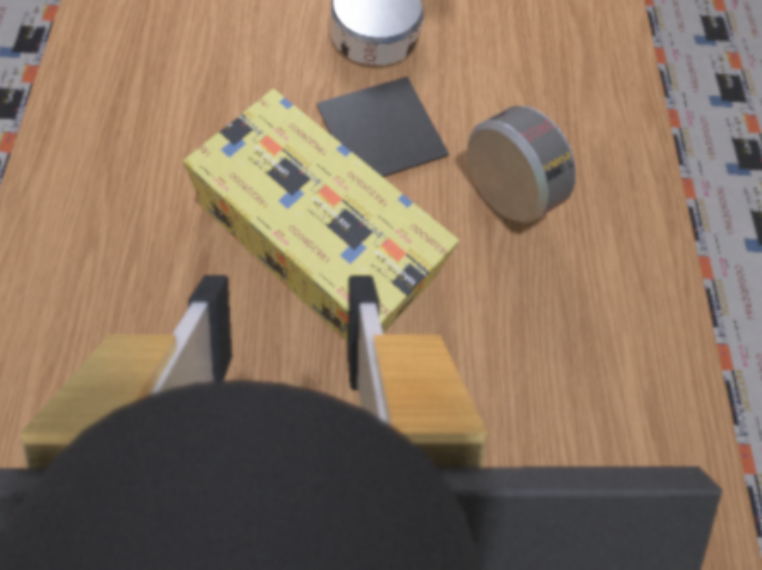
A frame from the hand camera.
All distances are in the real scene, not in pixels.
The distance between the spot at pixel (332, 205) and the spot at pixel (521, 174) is 14 cm.
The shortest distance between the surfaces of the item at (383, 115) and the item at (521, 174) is 2 cm.
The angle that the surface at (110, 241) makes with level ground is 0 degrees.
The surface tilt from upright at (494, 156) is 0 degrees.
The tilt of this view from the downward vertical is 20 degrees.
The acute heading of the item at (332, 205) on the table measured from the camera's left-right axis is 42 degrees.
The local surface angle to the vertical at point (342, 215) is 90 degrees.
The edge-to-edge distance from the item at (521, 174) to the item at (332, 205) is 7 cm.
